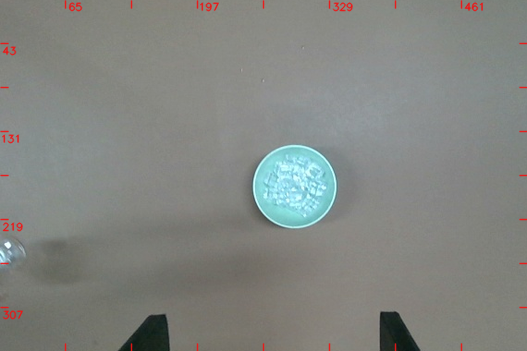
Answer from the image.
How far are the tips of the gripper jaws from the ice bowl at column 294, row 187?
About 0.448 m
